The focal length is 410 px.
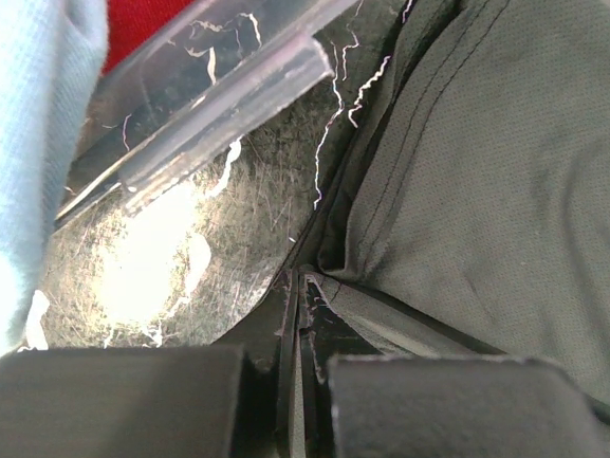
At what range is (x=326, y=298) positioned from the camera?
0.117 m

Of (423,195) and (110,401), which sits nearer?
(110,401)

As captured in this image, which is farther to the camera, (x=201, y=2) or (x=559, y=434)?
(x=201, y=2)

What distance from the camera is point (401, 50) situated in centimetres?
14.4

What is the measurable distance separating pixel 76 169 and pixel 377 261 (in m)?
0.119

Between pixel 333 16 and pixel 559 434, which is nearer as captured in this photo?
pixel 559 434

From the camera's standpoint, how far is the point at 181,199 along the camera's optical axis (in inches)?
6.29

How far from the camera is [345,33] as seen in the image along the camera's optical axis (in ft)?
0.469

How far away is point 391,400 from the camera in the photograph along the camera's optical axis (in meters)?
0.035

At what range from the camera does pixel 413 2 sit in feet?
0.461

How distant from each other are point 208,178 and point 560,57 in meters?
0.135

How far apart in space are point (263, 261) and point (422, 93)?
0.288 feet

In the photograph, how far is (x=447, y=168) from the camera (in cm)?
15.5

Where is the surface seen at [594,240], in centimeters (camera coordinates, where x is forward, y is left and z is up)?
(16.5, -11.7, -0.5)

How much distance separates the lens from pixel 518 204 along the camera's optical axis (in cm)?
16.0

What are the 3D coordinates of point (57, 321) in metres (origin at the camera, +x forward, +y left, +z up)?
(0.174, 0.106, -0.039)

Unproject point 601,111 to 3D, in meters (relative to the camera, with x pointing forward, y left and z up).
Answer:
(0.149, -0.108, 0.043)

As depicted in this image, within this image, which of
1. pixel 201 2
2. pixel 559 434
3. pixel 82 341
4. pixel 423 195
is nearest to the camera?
pixel 559 434

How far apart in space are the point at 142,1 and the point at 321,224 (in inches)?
3.85

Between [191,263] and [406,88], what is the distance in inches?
4.20

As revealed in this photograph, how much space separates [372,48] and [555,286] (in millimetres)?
122

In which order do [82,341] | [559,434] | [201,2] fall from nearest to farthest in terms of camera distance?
[559,434] < [201,2] < [82,341]

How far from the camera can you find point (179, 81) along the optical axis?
139mm
